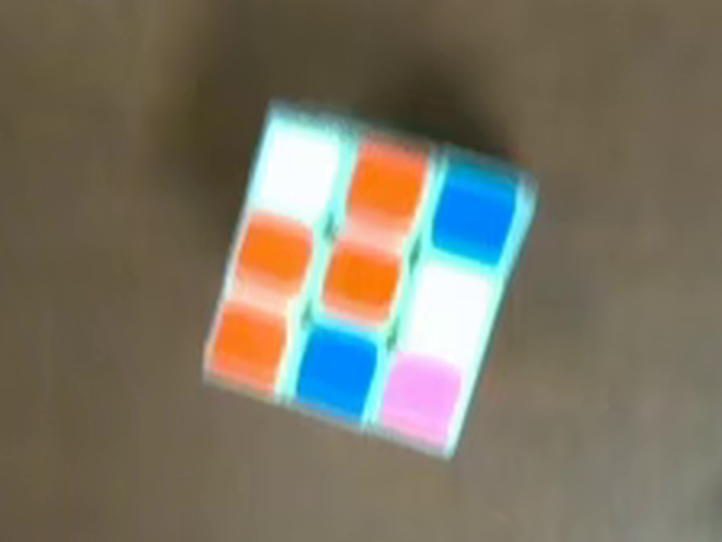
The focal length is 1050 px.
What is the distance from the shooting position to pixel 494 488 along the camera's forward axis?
0.28 m

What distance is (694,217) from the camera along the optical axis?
260 mm

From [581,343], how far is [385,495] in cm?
6.5

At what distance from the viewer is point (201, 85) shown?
0.28m

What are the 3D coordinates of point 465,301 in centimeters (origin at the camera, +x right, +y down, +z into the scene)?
(2.1, 0.6, 21.5)

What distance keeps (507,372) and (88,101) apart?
133 millimetres

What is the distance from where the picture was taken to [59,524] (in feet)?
0.98

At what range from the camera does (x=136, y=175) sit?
0.28 meters

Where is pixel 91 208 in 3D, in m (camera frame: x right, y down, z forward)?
(-0.073, -0.018, 0.287)

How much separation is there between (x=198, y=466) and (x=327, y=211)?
10.3 cm

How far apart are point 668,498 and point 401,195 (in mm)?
114

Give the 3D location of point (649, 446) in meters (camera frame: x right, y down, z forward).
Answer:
(0.073, 0.044, 0.268)

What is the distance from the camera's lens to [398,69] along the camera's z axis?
26.8 centimetres

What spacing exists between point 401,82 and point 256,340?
0.276 feet

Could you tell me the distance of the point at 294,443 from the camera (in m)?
0.28

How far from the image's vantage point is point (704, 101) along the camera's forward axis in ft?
0.84

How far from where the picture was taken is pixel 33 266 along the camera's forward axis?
291mm
